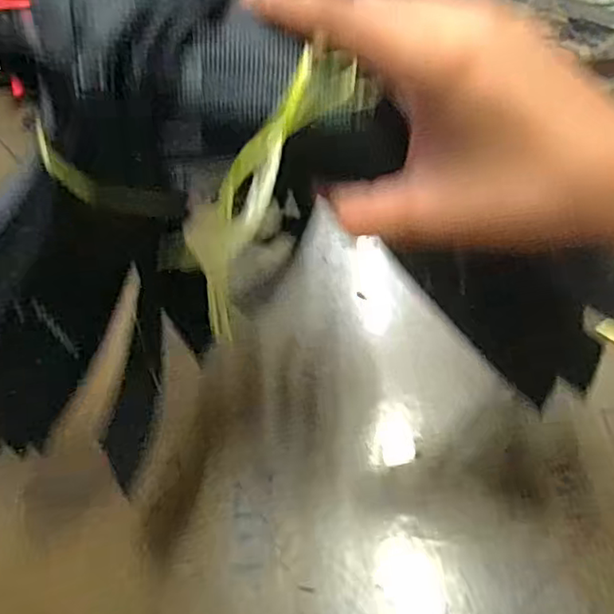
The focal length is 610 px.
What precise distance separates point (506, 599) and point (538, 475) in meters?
0.07

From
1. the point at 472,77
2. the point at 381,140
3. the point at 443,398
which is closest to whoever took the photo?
the point at 472,77

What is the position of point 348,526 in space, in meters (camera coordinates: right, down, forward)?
(0.029, 0.134, 0.404)

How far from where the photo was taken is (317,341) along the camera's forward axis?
47.4cm

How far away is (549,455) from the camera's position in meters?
0.40

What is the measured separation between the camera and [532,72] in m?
0.17

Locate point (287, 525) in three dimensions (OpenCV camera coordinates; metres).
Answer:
(-0.010, 0.134, 0.411)

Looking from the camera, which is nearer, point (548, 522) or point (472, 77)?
point (472, 77)

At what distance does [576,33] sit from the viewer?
56.2 centimetres

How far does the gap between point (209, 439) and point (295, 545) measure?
0.09 metres

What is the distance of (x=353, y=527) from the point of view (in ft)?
1.32

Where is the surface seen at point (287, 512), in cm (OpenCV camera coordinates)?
(-0.9, 12.8, 41.5)

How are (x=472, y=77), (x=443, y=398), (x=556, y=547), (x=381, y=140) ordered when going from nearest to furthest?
(x=472, y=77) → (x=381, y=140) → (x=556, y=547) → (x=443, y=398)

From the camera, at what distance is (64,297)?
30.2cm

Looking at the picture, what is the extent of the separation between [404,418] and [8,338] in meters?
0.25

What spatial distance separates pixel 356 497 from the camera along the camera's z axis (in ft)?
1.35

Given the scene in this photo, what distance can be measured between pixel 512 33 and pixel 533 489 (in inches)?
12.11

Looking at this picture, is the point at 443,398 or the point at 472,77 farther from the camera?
the point at 443,398

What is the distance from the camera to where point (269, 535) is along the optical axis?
40.8cm

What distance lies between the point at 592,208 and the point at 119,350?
22.7 centimetres

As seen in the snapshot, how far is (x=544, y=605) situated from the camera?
0.37 metres

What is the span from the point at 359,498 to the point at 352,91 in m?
0.29
